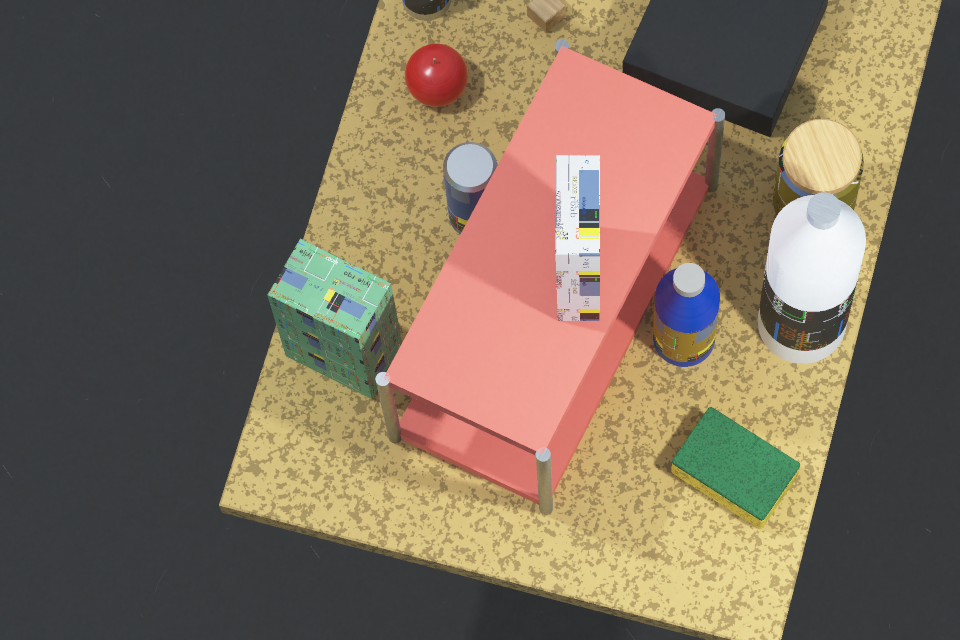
The actual distance between the can located at (466, 180) and the bottle located at (810, 278) is close to 0.37 meters.
In the depth comparison of the spot at (161, 474) and the block located at (546, 13), the closer one is the block located at (546, 13).
The direct distance between the block located at (546, 13) and the spot at (699, 16) works out to 0.16 meters.
The camera depth at the spot at (524, 142) is 2.88 meters.
The bottle located at (810, 278) is at a depth of 2.77 meters.
From where the picture was taken, the can located at (466, 180) is about 2.92 meters away.
Along the camera's viewing axis, the spot at (5, 23) is 3.90 meters out.
